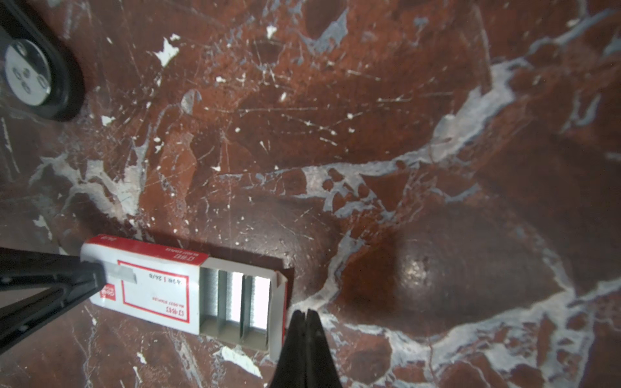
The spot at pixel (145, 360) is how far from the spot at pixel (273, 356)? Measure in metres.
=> Straight line: 0.095 m.
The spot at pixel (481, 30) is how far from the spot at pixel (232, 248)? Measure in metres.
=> Straight line: 0.133 m.
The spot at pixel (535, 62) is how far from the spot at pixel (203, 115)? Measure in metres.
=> Straight line: 0.131 m.
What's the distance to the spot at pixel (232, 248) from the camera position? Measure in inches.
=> 4.5 in or so.
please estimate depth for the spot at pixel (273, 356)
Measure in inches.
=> 4.7 in or so.
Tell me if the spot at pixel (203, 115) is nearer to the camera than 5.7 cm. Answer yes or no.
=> no
